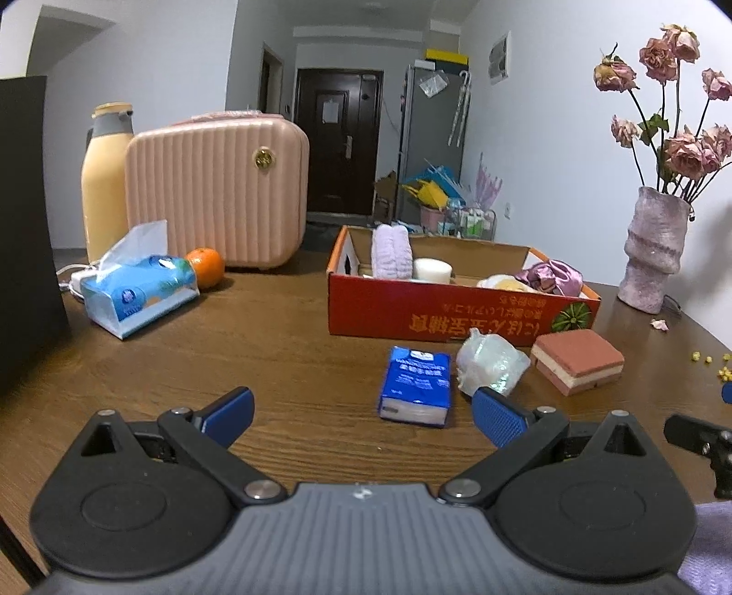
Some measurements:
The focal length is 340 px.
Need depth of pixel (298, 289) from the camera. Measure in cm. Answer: It's roughly 47.3cm from the lens.
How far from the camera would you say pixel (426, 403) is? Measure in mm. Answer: Estimated at 241mm.
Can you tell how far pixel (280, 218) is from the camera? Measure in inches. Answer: Around 18.7in.
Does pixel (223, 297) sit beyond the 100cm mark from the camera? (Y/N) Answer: N
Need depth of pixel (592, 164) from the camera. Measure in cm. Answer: Estimated at 97.2cm.
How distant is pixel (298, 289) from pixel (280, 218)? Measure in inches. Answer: Best guess: 4.2in.
